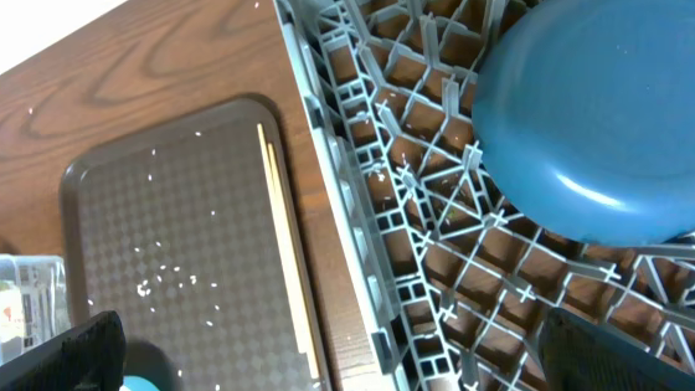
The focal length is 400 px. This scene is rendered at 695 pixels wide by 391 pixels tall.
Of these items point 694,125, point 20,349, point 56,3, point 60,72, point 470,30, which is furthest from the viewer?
point 60,72

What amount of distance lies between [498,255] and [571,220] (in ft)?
0.302

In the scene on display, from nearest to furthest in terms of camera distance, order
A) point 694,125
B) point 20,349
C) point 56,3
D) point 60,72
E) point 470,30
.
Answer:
point 694,125, point 470,30, point 20,349, point 56,3, point 60,72

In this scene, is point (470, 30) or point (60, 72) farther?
point (60, 72)

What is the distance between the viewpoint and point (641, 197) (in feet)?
0.833

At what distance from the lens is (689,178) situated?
248 millimetres

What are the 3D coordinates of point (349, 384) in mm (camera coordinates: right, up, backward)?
(2, -182, -386)

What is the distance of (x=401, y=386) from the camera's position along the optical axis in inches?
11.38

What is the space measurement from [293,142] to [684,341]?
37.3 cm

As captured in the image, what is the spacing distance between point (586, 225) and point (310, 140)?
25.9 cm

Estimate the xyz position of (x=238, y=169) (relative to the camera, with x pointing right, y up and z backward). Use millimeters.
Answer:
(-119, 28, -436)

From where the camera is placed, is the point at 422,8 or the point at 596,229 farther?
the point at 422,8

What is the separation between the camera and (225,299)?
42.5cm

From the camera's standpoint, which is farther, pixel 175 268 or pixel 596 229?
pixel 175 268

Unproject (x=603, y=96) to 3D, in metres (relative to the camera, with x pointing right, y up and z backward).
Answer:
(0.164, 0.064, -0.261)

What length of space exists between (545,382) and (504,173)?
222 millimetres

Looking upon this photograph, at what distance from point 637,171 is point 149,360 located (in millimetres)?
485

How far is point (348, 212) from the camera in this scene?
1.002 feet

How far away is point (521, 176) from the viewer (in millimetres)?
284

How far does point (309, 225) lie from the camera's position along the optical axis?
1.354 ft

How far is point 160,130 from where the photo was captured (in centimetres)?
46.6

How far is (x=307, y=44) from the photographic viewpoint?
0.353 m

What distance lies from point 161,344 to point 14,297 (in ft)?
0.528
